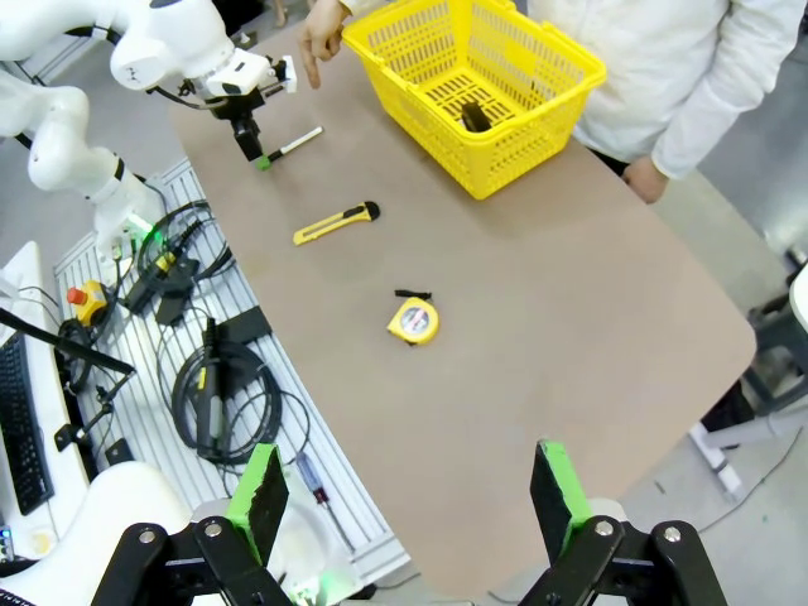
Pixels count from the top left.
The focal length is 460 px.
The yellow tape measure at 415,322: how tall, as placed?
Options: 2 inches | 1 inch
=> 1 inch
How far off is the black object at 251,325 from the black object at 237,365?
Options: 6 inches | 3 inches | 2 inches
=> 3 inches
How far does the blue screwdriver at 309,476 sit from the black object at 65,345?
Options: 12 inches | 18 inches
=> 18 inches
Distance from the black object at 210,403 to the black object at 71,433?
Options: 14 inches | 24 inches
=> 14 inches
